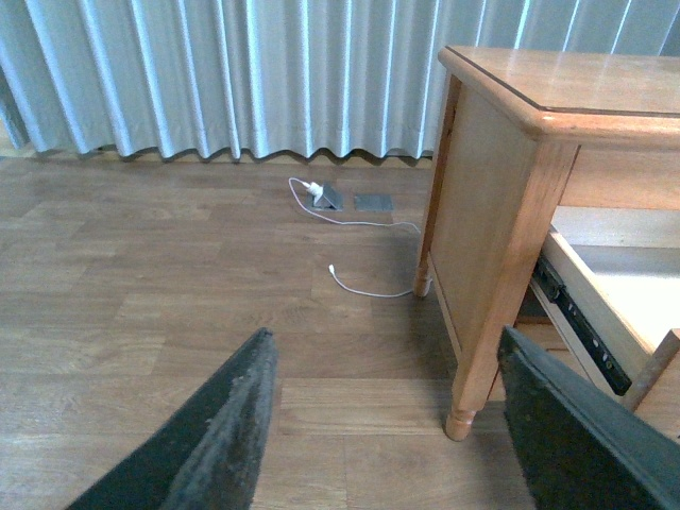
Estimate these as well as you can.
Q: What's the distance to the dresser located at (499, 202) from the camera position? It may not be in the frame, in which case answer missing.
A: It's 477 mm away.
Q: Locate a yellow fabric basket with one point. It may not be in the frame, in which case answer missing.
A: missing
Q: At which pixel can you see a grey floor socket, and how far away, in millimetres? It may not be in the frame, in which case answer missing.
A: (372, 201), 1442 mm
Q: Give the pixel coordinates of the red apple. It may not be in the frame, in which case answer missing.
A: missing
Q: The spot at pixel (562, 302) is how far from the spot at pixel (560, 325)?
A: Looks like 24 mm.
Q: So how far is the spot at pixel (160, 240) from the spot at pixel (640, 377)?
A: 1131 mm or so.
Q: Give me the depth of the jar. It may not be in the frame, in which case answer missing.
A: missing
